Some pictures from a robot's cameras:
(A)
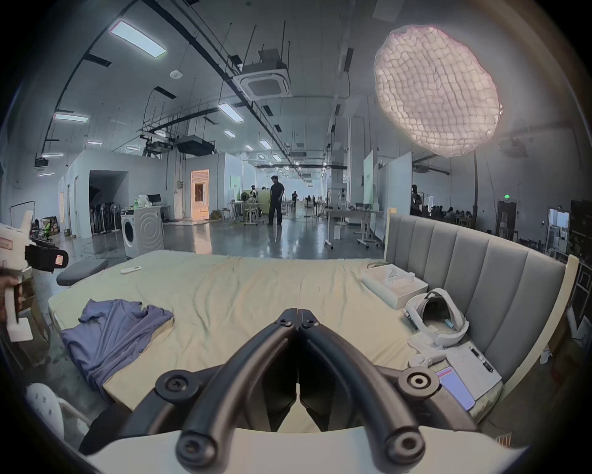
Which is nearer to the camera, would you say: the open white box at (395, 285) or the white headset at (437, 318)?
The white headset.
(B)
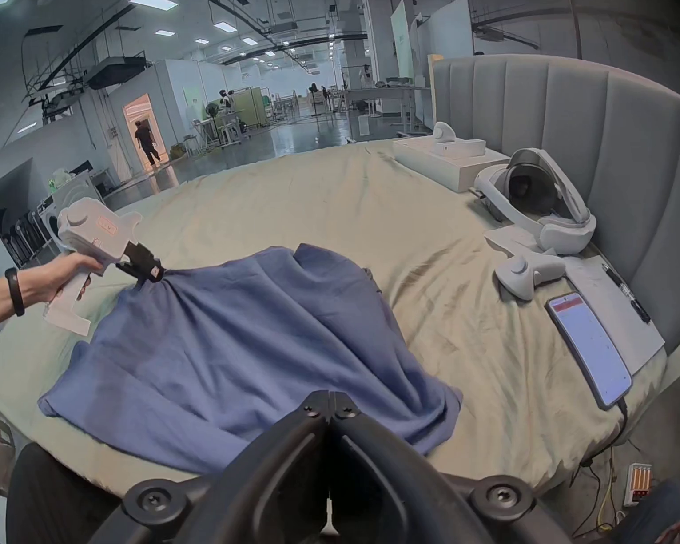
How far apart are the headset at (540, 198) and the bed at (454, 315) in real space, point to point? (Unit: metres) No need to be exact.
0.4 m.
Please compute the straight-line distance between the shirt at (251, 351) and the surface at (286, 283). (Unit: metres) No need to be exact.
0.1 m.
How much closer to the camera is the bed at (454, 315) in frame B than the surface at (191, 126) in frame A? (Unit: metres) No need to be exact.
5.2 m.
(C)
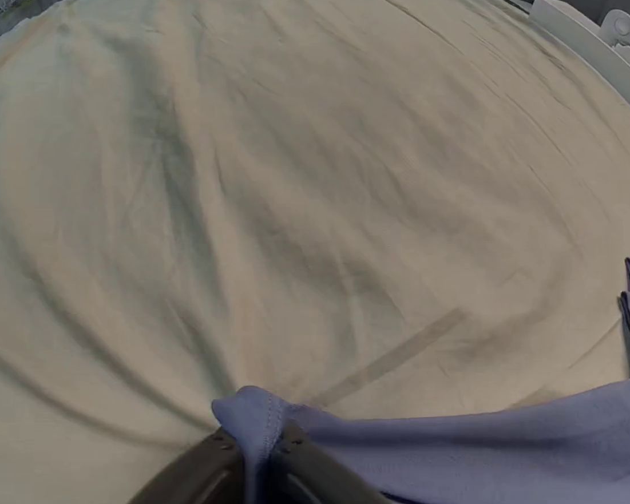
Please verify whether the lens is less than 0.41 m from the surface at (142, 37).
Yes.
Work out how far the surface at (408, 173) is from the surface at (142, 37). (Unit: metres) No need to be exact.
0.3 m.
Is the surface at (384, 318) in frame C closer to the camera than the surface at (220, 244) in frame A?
Yes.
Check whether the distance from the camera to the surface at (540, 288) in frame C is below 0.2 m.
Yes.
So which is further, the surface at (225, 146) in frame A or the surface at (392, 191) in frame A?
The surface at (225, 146) in frame A.
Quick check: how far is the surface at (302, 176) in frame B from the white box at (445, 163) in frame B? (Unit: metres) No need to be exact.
0.4 m.
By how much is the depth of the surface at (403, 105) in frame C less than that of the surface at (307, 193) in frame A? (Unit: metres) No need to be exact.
6.6 m.
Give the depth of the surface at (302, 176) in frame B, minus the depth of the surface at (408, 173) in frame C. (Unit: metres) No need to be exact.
0.6 m.
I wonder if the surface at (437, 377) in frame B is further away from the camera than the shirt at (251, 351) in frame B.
No.
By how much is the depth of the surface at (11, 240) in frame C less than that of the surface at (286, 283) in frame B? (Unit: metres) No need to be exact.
0.2 m.
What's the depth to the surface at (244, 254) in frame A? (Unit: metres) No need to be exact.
2.9 m.
